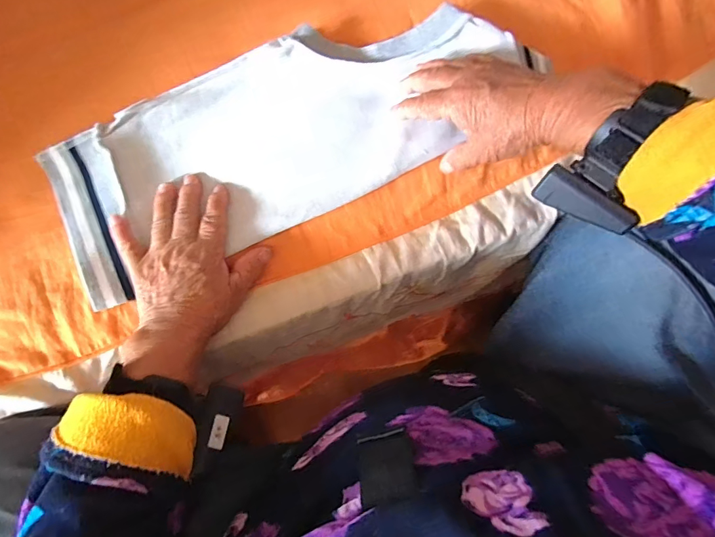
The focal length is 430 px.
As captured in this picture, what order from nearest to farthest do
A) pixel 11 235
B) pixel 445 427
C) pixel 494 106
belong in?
pixel 445 427
pixel 494 106
pixel 11 235

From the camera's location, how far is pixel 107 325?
14.56 inches

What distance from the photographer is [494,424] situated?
0.28m

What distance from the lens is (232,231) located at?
15.31 inches

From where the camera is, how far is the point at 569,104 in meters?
0.31

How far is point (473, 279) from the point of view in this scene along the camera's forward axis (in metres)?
0.48

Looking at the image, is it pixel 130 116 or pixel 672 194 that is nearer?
pixel 672 194

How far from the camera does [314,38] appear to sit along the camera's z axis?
409 mm

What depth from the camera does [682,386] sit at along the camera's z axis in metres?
0.32

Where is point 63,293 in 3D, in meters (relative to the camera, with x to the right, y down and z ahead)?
(-0.269, 0.022, 0.369)

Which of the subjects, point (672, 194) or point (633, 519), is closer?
point (633, 519)

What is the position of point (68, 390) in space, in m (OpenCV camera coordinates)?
(-0.255, 0.107, 0.356)

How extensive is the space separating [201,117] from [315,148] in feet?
0.38

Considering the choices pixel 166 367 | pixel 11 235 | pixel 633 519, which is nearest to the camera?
pixel 633 519

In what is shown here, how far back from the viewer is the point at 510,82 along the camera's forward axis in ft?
1.11

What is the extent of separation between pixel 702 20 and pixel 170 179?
550 millimetres

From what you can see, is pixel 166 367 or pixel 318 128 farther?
pixel 318 128

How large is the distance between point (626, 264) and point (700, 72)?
0.24 m

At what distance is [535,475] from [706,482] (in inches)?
2.51

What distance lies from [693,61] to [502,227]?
0.831 ft

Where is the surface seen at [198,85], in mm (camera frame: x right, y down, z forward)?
(-152, -174, 397)

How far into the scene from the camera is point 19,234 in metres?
0.38

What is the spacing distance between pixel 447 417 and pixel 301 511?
11.7cm
